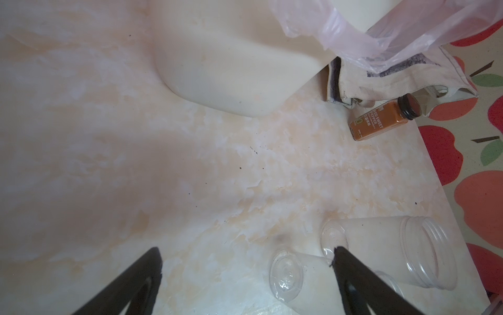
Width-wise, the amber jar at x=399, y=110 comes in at 4.3 cm.
